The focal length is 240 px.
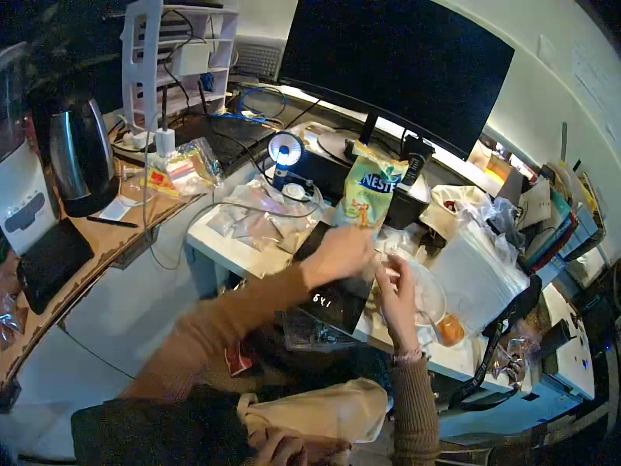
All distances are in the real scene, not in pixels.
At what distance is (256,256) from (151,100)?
0.493 meters

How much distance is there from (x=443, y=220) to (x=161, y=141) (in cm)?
69.8

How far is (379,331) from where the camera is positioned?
409 millimetres

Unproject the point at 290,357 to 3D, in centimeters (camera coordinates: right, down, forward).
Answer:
(-6.0, 39.2, 67.8)

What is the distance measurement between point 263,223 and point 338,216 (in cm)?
16.9

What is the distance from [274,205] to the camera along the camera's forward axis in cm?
52.7

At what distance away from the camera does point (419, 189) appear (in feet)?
1.918

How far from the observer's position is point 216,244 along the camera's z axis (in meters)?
0.440

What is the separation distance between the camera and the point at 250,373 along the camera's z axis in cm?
79.0

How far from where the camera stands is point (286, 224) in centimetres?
50.7

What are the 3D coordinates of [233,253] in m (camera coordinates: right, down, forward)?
(-0.149, 0.040, 0.440)

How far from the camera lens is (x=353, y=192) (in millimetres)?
515

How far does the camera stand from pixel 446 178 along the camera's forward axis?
2.468ft

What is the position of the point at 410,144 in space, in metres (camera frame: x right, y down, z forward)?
(0.249, -0.219, 0.524)

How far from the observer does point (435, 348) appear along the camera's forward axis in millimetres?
393

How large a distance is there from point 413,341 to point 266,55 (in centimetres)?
108.3
